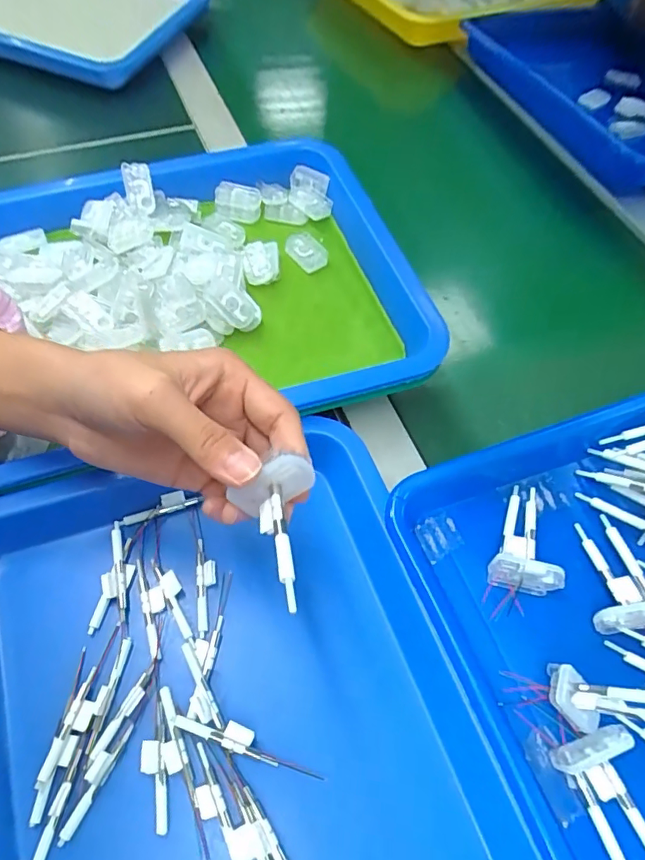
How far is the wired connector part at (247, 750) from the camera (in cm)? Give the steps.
Opposite edges: (177, 714), (321, 780)
Physical span ≈ 8.2 cm
Span in pixels = √((321 - 177)² + (780 - 714)²) = 158 px
Focal length ≈ 500 px
Distance from the camera = focal length · physical span / span in pixels = 500 · 8.2 / 158 = 25.9 cm
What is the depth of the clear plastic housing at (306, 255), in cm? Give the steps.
Opposite edges: (290, 235), (323, 269)
Physical span ≈ 3.8 cm
Span in pixels = √((323 - 290)² + (269 - 235)²) = 47 px
Distance from the camera = focal length · physical span / span in pixels = 500 · 3.8 / 47 = 40.4 cm
